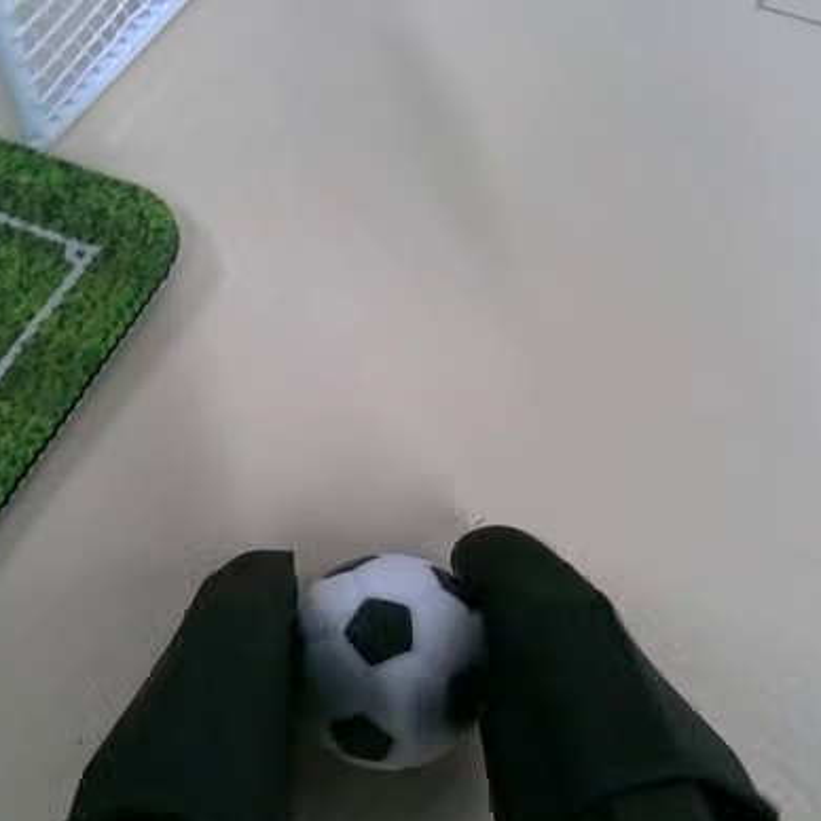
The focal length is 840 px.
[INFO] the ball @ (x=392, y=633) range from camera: 7.9 centimeters.
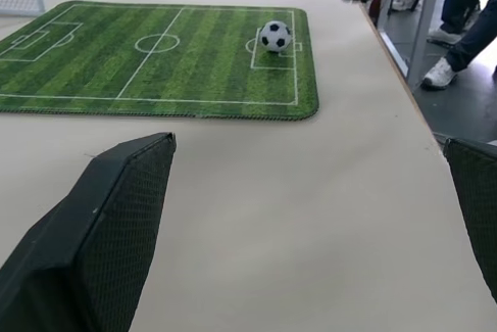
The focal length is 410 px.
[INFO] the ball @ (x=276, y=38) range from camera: 29.0 centimeters.
